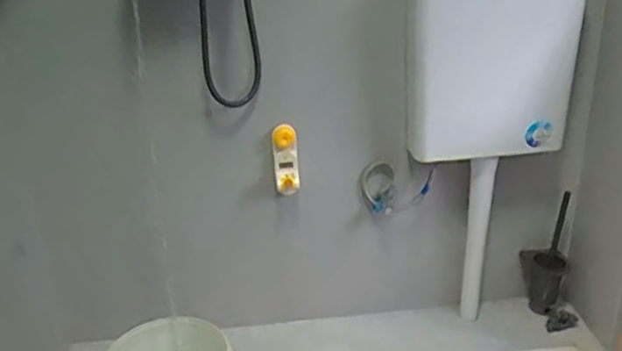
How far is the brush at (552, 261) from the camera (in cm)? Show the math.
Edge pixels: (565, 191), (573, 327)
Real span across the view ≈ 37.6 cm
Span in the image = sqrt((573 - 565)^2 + (327 - 191)^2) = 136 px
Focal length ≈ 630 px
Distance from the camera = focal length * real span / span in the image = 630 * 37.6 / 136 = 174.2 cm
